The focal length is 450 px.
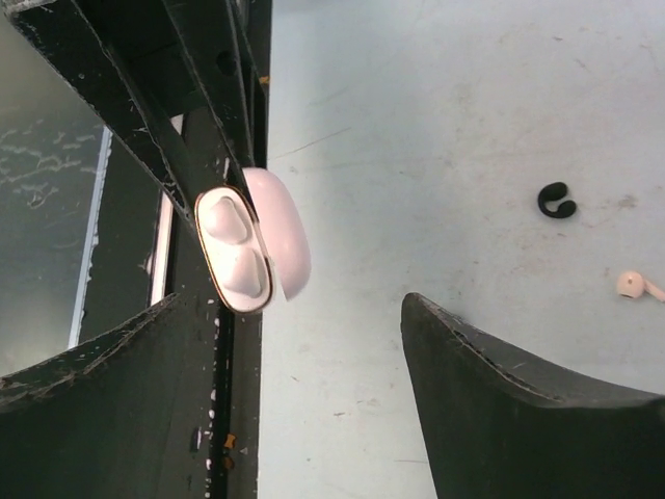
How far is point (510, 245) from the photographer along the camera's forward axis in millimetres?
334

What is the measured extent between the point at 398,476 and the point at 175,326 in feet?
0.726

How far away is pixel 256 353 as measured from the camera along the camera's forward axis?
0.338 m

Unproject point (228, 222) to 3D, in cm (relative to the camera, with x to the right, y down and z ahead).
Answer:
(-4.0, -1.0, 17.0)

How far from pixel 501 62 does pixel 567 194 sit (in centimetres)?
12.8

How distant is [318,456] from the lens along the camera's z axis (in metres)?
0.302

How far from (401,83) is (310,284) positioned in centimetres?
19.2

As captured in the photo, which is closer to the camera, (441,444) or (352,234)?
(441,444)

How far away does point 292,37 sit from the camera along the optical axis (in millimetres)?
423

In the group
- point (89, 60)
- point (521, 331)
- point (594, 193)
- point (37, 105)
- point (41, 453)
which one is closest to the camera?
point (41, 453)

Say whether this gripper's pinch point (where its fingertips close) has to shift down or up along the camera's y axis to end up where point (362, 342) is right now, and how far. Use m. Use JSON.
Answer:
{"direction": "down", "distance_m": 0.049}

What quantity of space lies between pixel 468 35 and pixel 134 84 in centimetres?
33.2

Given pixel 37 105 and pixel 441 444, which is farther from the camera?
pixel 37 105

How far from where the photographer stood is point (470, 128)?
1.210ft

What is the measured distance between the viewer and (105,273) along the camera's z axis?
0.363 m

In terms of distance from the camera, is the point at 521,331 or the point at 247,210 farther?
the point at 521,331

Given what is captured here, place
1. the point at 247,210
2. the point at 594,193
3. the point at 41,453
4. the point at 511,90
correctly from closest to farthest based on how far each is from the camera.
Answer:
the point at 41,453 → the point at 247,210 → the point at 594,193 → the point at 511,90

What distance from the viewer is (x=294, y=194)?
1.211ft

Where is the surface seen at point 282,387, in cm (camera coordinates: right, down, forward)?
(-3.7, 9.9, 32.0)

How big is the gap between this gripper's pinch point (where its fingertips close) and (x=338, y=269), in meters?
0.195

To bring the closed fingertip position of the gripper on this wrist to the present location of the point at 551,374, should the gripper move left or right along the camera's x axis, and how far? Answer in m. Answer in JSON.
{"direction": "right", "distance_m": 0.053}

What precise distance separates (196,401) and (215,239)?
0.196 m

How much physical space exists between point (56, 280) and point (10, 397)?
357 millimetres

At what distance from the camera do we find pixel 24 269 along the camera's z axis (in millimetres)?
375

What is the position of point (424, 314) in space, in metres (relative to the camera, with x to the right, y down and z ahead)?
(0.025, 0.018, 0.126)

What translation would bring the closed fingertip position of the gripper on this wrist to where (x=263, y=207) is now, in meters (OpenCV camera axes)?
(-0.012, -0.033, 0.014)

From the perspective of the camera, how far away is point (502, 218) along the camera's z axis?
0.341 meters
